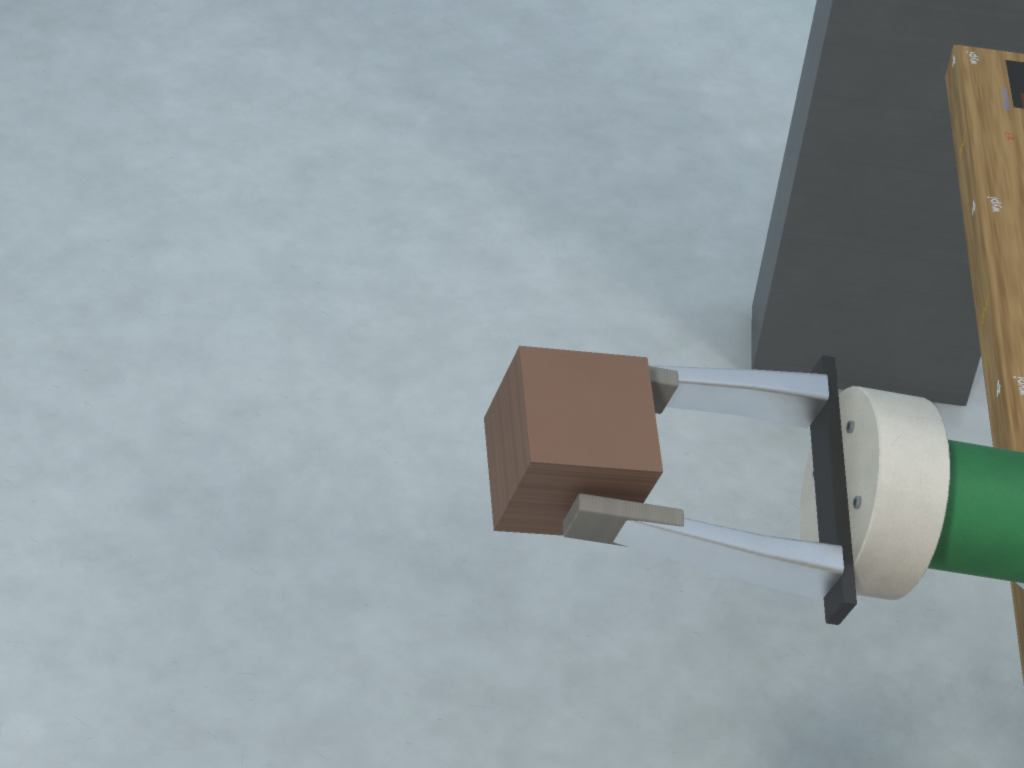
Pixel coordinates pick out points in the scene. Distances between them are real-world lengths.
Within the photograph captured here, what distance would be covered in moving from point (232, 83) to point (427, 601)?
0.993 m

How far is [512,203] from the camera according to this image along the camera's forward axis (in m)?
2.770

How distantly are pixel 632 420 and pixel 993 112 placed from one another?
0.781 m

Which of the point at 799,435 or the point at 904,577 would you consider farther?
the point at 799,435

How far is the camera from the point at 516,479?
2.666 feet

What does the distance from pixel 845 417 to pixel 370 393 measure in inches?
63.17

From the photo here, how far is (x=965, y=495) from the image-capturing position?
0.845 m

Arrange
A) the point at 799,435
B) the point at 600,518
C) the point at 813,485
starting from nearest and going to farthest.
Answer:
the point at 600,518, the point at 813,485, the point at 799,435

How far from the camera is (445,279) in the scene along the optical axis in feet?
8.621

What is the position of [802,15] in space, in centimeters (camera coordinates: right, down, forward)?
(42.3, -53.7, 324.1)

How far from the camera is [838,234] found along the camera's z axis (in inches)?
94.79

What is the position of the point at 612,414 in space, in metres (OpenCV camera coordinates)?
(0.037, 0.011, 0.818)

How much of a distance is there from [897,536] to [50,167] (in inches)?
80.83

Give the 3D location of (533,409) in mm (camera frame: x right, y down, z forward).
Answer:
(8, 9, 810)

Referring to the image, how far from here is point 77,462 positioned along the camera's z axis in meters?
2.303

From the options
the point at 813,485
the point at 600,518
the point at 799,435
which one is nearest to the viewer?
the point at 600,518

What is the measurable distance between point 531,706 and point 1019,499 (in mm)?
1286

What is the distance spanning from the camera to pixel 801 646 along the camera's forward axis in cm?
220.0

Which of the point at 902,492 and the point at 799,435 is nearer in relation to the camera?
the point at 902,492

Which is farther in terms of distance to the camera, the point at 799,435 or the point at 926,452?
the point at 799,435

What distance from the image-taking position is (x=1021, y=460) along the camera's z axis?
2.832 feet

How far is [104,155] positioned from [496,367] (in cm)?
61.1

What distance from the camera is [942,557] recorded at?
854 millimetres
